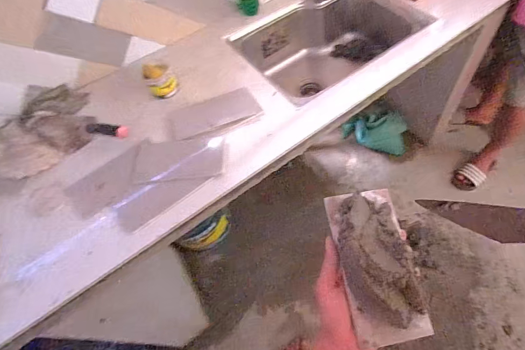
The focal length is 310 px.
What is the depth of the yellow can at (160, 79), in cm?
82.6
